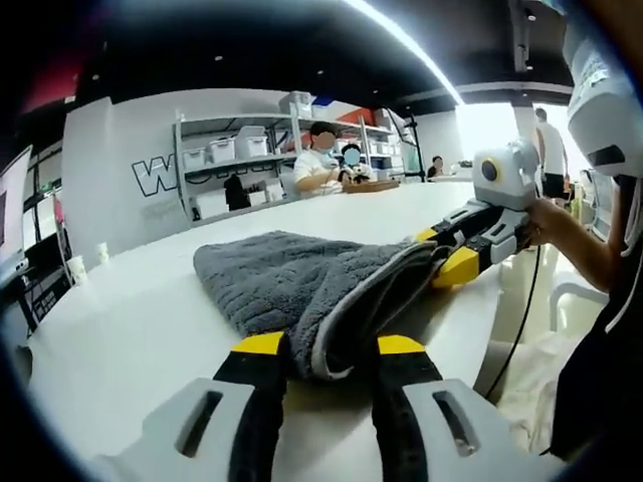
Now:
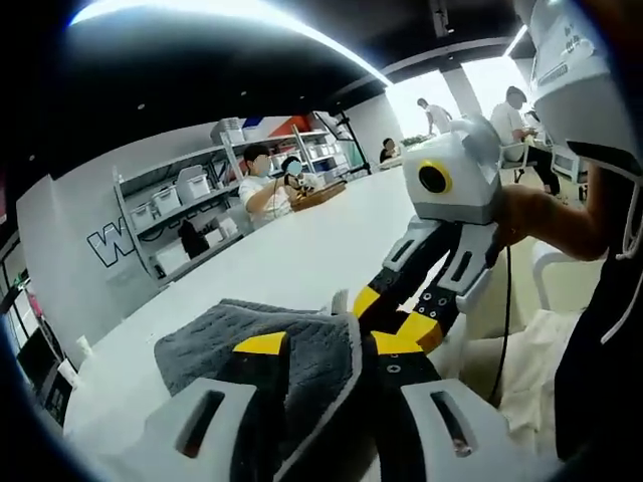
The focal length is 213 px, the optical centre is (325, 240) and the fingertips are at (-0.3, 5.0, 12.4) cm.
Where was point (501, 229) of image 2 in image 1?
[529, 219]
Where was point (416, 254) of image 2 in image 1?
[467, 218]
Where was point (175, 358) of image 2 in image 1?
[220, 259]
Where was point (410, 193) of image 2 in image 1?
[473, 179]
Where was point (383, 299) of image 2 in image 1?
[438, 237]
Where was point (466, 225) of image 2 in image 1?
[506, 209]
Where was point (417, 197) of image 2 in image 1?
[477, 182]
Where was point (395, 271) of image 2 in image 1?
[451, 224]
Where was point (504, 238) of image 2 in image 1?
[530, 230]
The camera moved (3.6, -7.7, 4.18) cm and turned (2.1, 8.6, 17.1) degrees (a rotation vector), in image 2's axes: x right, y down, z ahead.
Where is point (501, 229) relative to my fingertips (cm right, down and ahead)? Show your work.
Same point in image 1: (529, 219)
Lens distortion: too large to triangulate
Estimated depth ≈ 13.6 cm
Right of the camera ≈ 15.1 cm
Down from the camera ≈ -1.0 cm
From the fingertips = (right, down, depth) - fingertips = (15.1, -1.0, 13.6) - (-0.3, 5.0, 12.4) = (15.4, -6.0, 1.2) cm
Would closing now pinch that exact spot? no
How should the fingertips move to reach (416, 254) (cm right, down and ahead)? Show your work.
Same point in image 1: (467, 218)
Lens distortion: too large to triangulate
Estimated depth ≈ 16.1 cm
Right of the camera ≈ 7.4 cm
Down from the camera ≈ 1.1 cm
From the fingertips = (right, down, depth) - fingertips = (7.4, 1.1, 16.1) - (-0.3, 5.0, 12.4) = (7.7, -3.9, 3.7) cm
Would closing now pinch that exact spot? no
